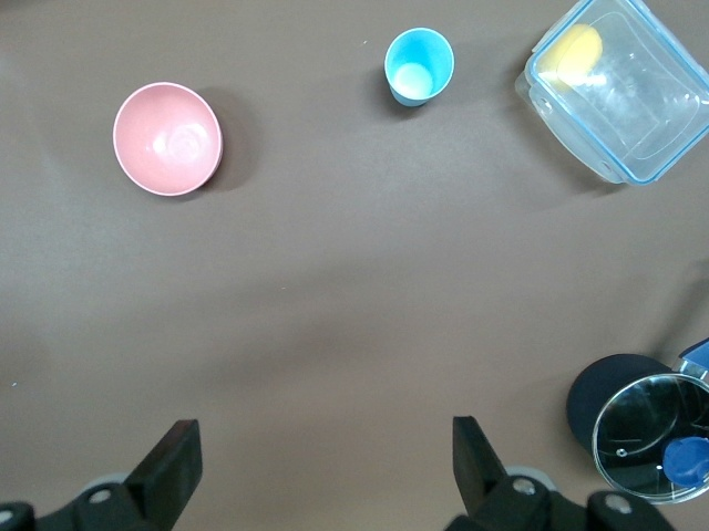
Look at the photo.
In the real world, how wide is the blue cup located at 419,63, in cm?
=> 8.4
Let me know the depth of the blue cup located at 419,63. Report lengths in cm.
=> 53.9
